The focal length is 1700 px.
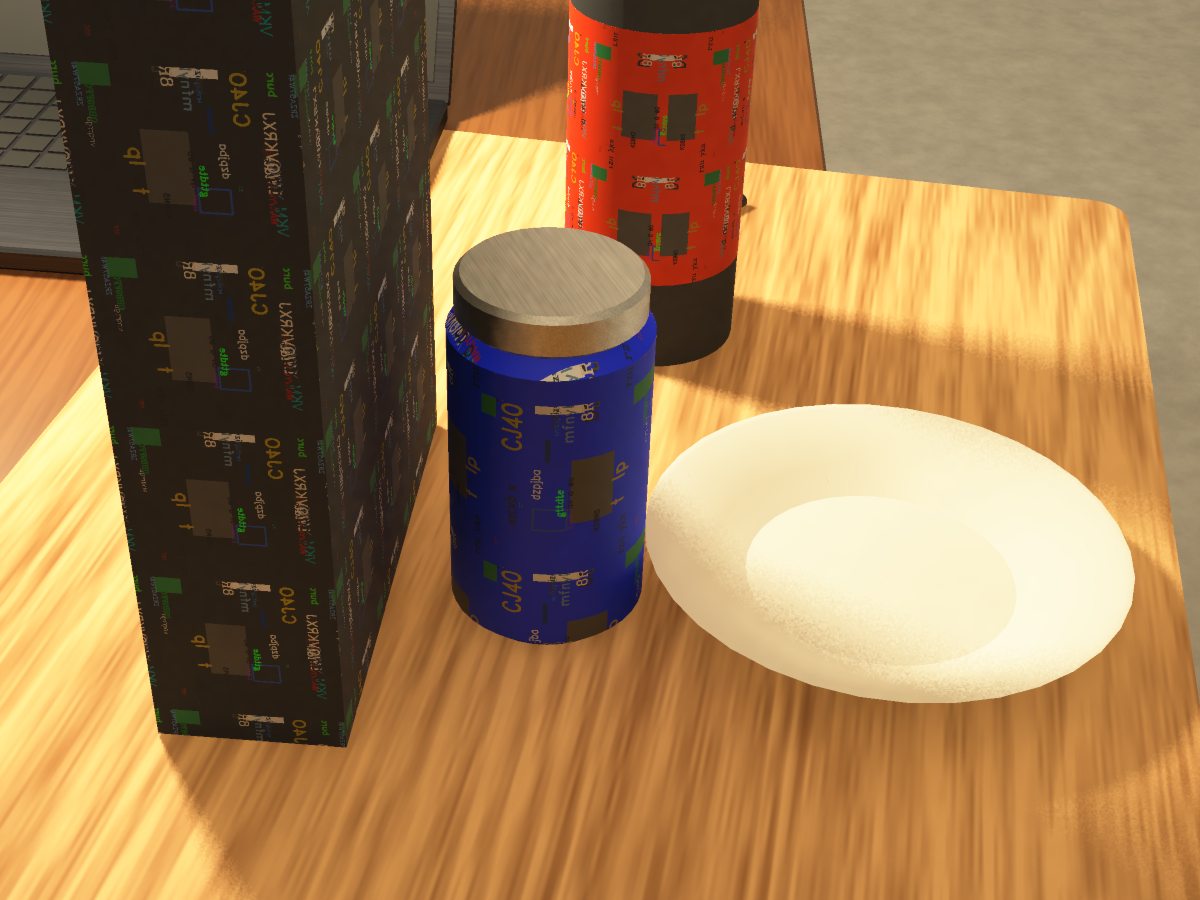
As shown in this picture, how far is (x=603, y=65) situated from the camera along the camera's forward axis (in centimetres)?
66.8

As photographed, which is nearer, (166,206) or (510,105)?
(166,206)

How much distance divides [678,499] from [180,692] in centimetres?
19.4

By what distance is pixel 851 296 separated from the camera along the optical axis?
794 millimetres

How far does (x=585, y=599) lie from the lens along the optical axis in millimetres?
570

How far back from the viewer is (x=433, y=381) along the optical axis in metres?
0.676

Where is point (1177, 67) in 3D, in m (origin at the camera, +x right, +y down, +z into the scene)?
(1.203, -0.797, 3.541)

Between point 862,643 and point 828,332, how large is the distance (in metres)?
0.217

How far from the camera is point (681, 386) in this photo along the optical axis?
72.5 centimetres

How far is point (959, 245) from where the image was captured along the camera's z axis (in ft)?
2.754

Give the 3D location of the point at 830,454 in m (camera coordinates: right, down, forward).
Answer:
(0.090, 0.002, 0.664)

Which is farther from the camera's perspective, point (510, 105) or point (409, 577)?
point (510, 105)

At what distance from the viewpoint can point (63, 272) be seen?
0.787m

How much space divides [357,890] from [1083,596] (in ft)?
0.885

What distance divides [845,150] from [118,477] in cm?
278.7

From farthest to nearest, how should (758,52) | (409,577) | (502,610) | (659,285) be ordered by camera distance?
(758,52) > (659,285) > (409,577) > (502,610)

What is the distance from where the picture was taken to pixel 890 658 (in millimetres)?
579
